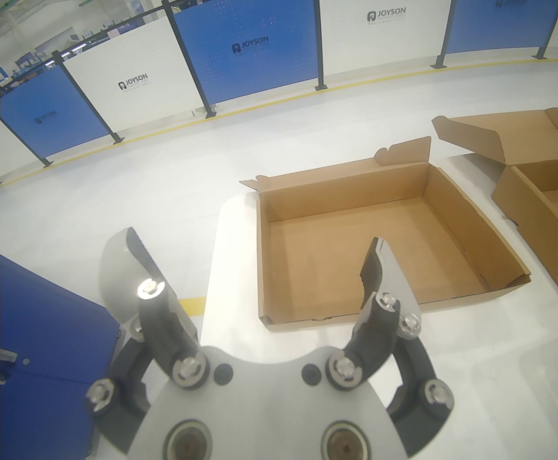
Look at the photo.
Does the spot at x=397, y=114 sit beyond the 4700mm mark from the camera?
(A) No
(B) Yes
(A) No

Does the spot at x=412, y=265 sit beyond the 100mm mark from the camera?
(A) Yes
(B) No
(A) Yes

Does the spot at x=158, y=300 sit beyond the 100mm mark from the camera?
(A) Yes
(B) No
(B) No

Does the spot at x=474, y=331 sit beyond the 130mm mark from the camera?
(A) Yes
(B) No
(A) Yes

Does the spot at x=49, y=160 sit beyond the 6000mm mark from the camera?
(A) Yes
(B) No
(B) No

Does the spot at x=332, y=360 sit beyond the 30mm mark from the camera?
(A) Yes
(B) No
(A) Yes

